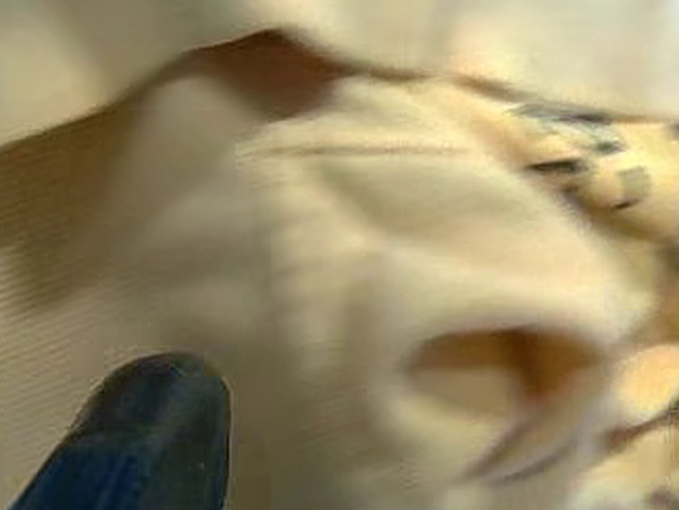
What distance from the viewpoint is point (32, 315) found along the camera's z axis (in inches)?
5.40

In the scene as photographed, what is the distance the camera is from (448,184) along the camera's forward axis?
0.116 metres

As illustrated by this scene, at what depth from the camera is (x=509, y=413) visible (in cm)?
12.2

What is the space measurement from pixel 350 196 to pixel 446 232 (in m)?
0.014

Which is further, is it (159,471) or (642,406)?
(642,406)

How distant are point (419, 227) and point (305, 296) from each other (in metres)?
0.018

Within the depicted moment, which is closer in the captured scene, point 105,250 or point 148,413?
point 148,413

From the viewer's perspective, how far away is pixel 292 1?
0.112 m

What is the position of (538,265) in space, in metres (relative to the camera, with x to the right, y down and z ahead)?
(0.027, 0.001, 0.113)

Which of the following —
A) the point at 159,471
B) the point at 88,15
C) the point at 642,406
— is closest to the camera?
the point at 159,471

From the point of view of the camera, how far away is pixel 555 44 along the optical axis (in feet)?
0.542

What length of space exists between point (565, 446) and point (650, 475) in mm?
75

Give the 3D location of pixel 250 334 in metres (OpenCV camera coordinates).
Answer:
(-0.012, 0.012, 0.122)

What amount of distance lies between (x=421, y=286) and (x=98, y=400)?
4.1cm

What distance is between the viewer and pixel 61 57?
113mm

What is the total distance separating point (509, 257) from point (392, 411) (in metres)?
0.026

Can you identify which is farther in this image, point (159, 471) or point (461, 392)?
point (461, 392)

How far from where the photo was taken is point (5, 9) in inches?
4.39

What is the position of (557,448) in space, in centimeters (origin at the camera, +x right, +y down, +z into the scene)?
(3.5, 3.2, 13.4)

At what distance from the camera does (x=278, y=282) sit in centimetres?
11.9

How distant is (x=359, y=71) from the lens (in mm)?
126

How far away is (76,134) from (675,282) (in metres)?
0.132

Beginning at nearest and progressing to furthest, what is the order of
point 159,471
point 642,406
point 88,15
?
point 159,471, point 88,15, point 642,406
